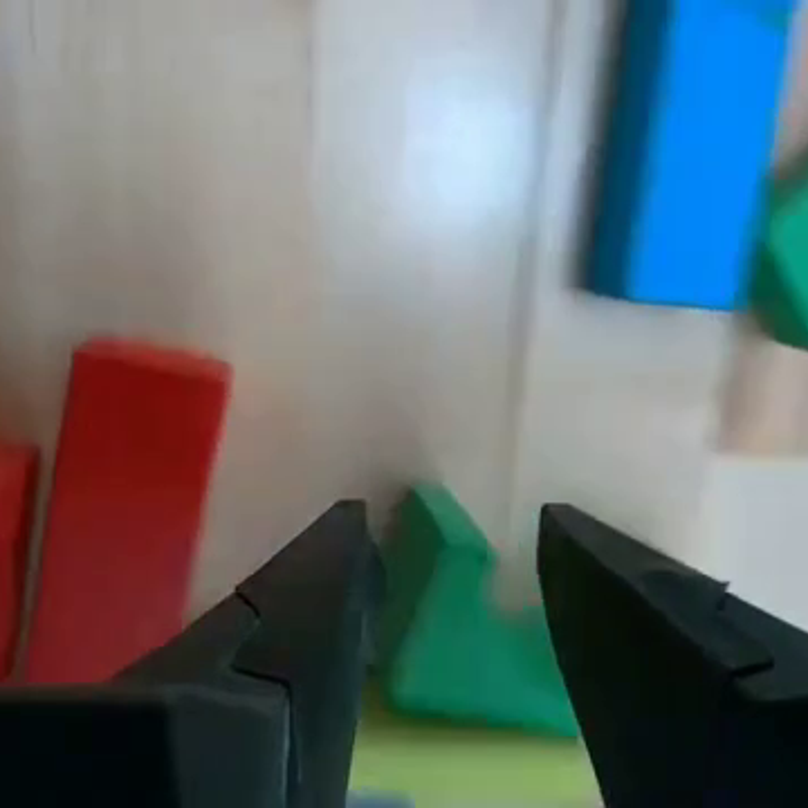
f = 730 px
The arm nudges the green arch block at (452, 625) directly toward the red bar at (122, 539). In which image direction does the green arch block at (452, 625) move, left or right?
left

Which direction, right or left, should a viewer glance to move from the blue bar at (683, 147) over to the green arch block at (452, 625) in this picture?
left

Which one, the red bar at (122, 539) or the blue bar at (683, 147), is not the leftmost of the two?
the blue bar

